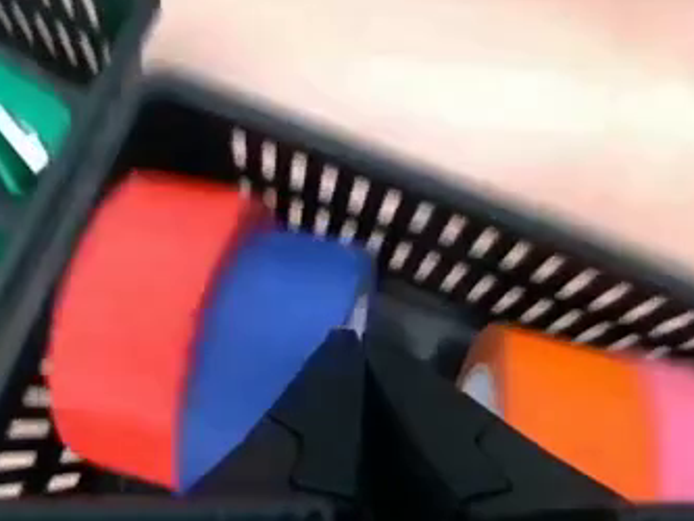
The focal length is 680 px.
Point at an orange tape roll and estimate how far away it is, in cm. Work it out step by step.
Pixel: (171, 219)
Edge pixels: (92, 460), (187, 180)
Size in the image = sqrt((187 - 92)**2 + (460 - 180)**2) = 296 px
True size ~ 5.6 cm
Depth = focal length * true size / size in the image = 680 * 5.6 / 296 = 12.9 cm
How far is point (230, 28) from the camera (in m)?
0.191
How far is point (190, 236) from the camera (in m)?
0.123
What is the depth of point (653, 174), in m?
0.178
